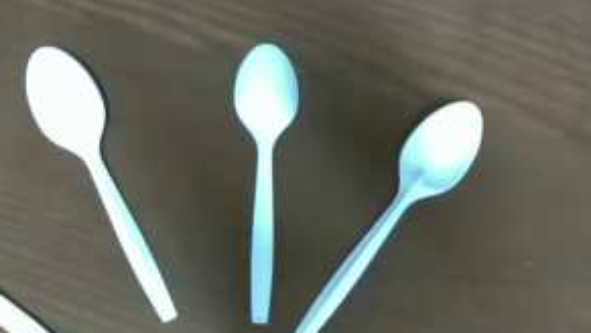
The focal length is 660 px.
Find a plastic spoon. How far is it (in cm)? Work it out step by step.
Pixel: (66, 98)
Endpoints: (39, 48), (173, 317)
Apparent span = √((173 - 39)² + (317 - 48)²) = 301 px
True span ≈ 16.9 cm
Distance from the camera = focal length × true span / apparent span = 660 × 16.9 / 301 = 37.1 cm
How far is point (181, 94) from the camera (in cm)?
38.4
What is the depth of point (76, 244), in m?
0.35
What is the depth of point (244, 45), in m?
0.40
